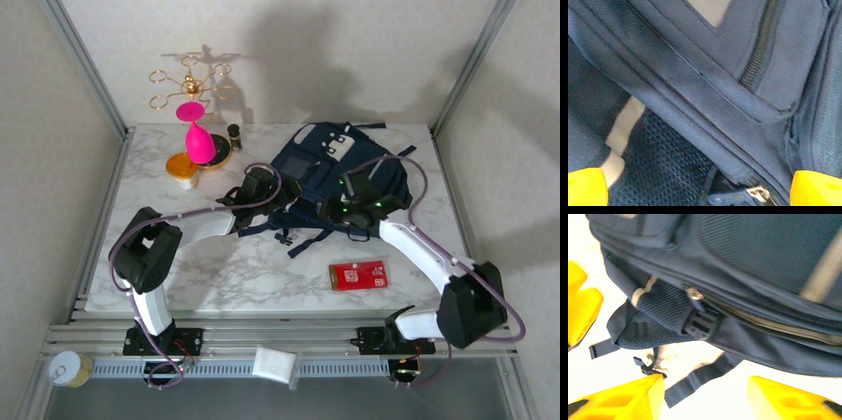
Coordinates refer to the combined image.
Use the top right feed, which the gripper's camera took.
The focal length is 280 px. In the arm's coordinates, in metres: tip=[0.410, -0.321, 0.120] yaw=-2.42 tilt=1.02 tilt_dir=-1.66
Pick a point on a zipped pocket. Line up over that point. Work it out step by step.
Zipped pocket: pixel (783, 62)
Spot straight below the gripper: (610, 167)
Error right in the picture ≈ 0.078 m
Error up in the picture ≈ 0.057 m
Picture right, in the arm's axes = (cos(yaw), sin(yaw)) = (cos(-2.42), sin(-2.42)) = (-0.751, -0.661)
Picture up, in the arm's axes = (-sin(yaw), cos(yaw)) = (0.661, -0.751)
Move = error right × picture right + error up × picture up = 0.078 × (-0.751, -0.661) + 0.057 × (0.661, -0.751) = (-0.021, -0.094) m
Target = tip + move = (0.410, -0.321) + (-0.021, -0.094) = (0.389, -0.415) m
Length of the move = √((-0.021)² + (-0.094)²) = 0.096 m
Lined up to begin with (within 0.02 m)? 0.096 ≥ 0.02, so no
